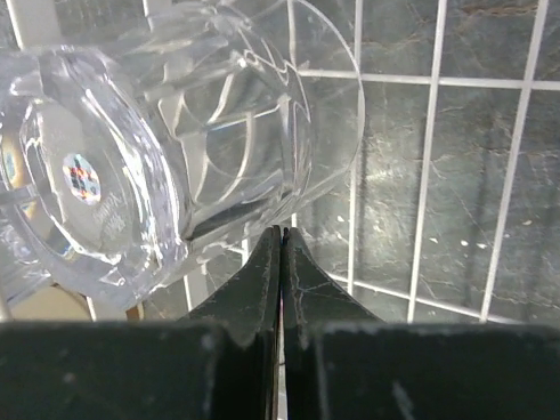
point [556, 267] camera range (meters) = 0.186
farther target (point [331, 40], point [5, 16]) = point [5, 16]
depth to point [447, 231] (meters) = 0.204
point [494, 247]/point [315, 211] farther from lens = point [315, 211]
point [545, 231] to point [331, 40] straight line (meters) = 0.121
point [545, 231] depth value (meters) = 0.182
